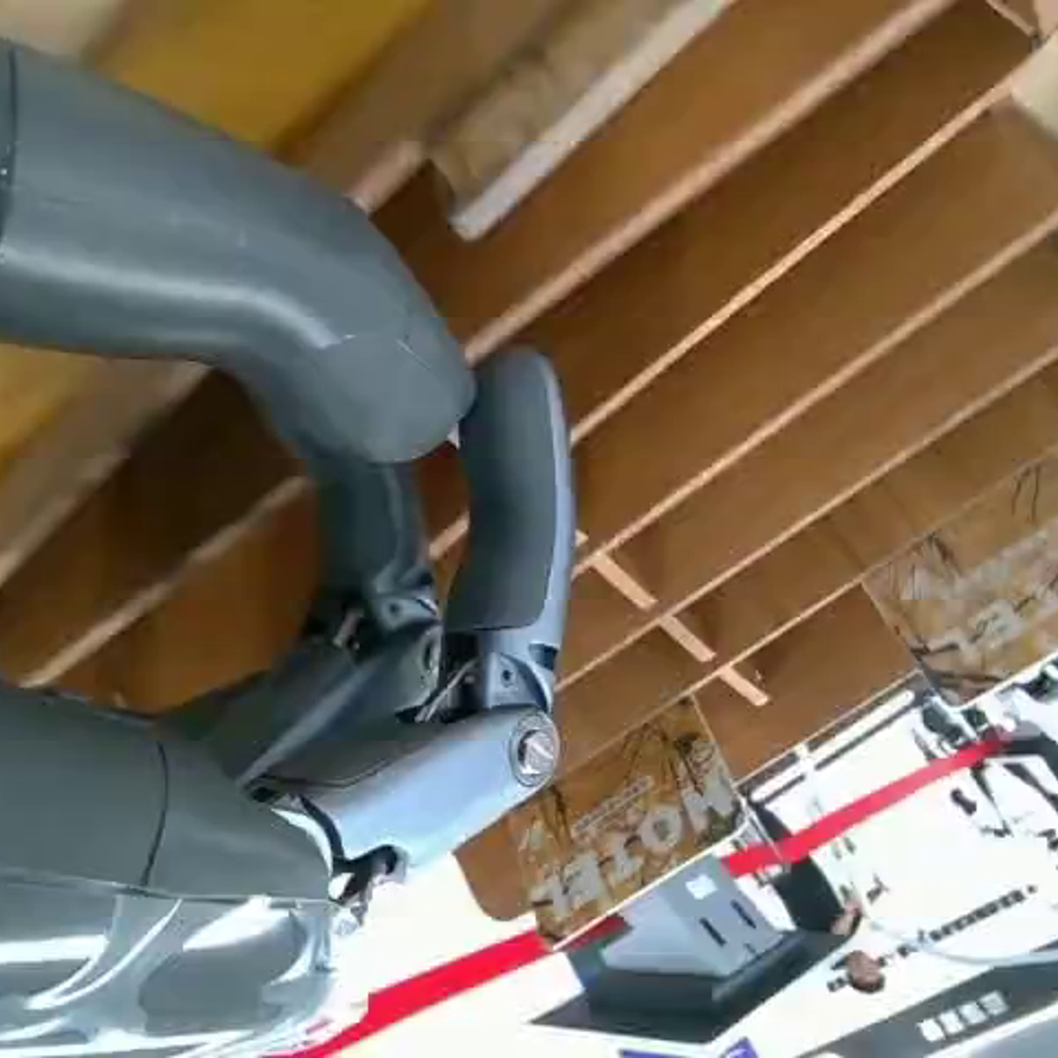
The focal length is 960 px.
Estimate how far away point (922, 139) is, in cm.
15.3
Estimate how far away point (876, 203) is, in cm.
17.1
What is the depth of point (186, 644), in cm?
19.4
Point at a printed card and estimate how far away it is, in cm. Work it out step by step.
Position in the image: (611, 823)
Edges: (523, 885), (721, 756)
Span in pixels = sqrt((721 - 523)**2 + (885 - 756)**2) = 236 px
True span ~ 5.6 cm
Distance from the camera = focal length * true span / span in pixels = 960 * 5.6 / 236 = 22.8 cm
